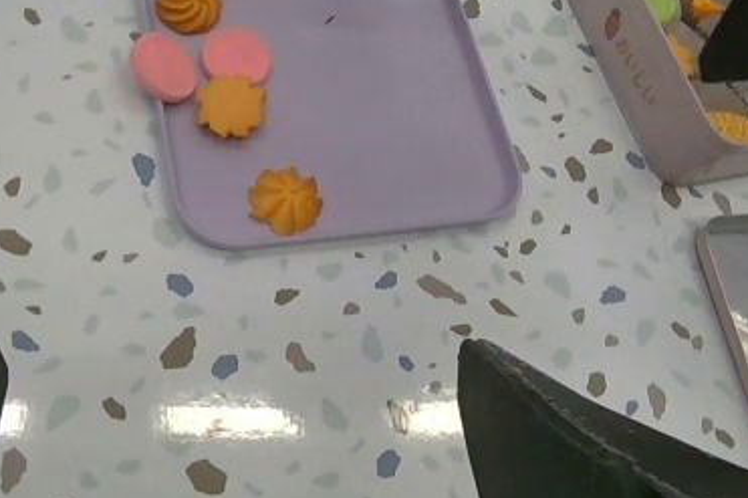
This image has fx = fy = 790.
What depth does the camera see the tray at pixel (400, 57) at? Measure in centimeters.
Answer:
About 52.7 cm
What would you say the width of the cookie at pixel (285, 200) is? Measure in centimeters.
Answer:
About 4.1 cm
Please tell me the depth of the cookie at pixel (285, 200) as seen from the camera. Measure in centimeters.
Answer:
About 45.2 cm
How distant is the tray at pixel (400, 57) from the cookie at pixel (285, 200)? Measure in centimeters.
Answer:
About 14.6 cm
